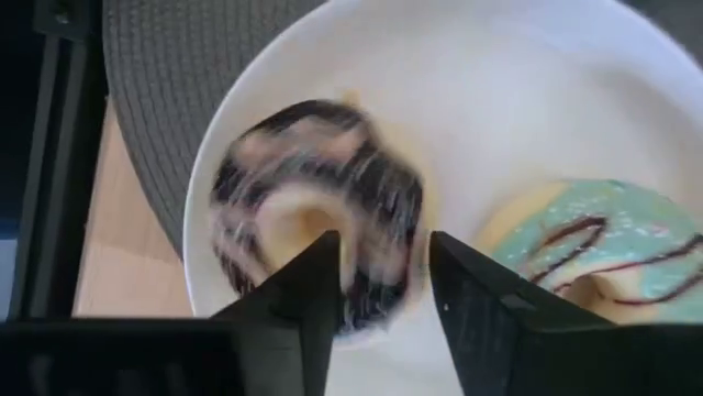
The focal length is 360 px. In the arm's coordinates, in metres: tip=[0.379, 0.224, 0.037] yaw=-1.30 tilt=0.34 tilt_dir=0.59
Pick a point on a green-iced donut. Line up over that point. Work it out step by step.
Green-iced donut: at (599, 248)
Where the gripper would land: (385, 258)
Offset right in the picture ≈ 0.065 m
Offset up in the picture ≈ 0.003 m
Picture right, in the arm's axes = (cos(yaw), sin(yaw)) = (cos(-1.30), sin(-1.30)) = (0.267, -0.964)
Picture up, in the arm's axes = (-sin(yaw), cos(yaw)) = (0.964, 0.267)
Move = offset right × picture right + offset up × picture up = 0.065 × (0.267, -0.964) + 0.003 × (0.964, 0.267) = (0.020, -0.062) m
Goal = tip + move = (0.379, 0.224) + (0.020, -0.062) = (0.399, 0.162) m
Distance to move = √(0.020² + (-0.062)²) = 0.065 m
Lined up to begin with (within 0.02 m)? 0.065 ≥ 0.02, so no
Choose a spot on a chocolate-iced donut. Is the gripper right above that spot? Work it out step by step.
Chocolate-iced donut: at (313, 209)
Where the gripper would land: (385, 258)
Offset right in the picture ≈ -0.023 m
Offset up in the picture ≈ 0.015 m
Picture right, in the arm's axes = (cos(yaw), sin(yaw)) = (cos(-1.30), sin(-1.30)) = (0.267, -0.964)
Picture up, in the arm's axes = (-sin(yaw), cos(yaw)) = (0.964, 0.267)
Move = offset right × picture right + offset up × picture up = -0.023 × (0.267, -0.964) + 0.015 × (0.964, 0.267) = (0.008, 0.026) m
Goal = tip + move = (0.379, 0.224) + (0.008, 0.026) = (0.387, 0.250) m
Distance to move = √(0.008² + 0.026²) = 0.027 m
Lined up (within 0.02 m)? 0.027 ≥ 0.02, so no
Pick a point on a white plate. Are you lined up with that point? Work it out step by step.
White plate: at (494, 100)
Where the gripper would land: (385, 258)
Offset right in the picture ≈ 0.040 m
Offset up in the picture ≈ 0.054 m
Picture right, in the arm's axes = (cos(yaw), sin(yaw)) = (cos(-1.30), sin(-1.30)) = (0.267, -0.964)
Picture up, in the arm's axes = (-sin(yaw), cos(yaw)) = (0.964, 0.267)
Move = offset right × picture right + offset up × picture up = 0.040 × (0.267, -0.964) + 0.054 × (0.964, 0.267) = (0.063, -0.024) m
Goal = tip + move = (0.379, 0.224) + (0.063, -0.024) = (0.442, 0.200) m
Distance to move = √(0.063² + (-0.024)²) = 0.067 m
Lined up (within 0.02 m)? 0.067 ≥ 0.02, so no
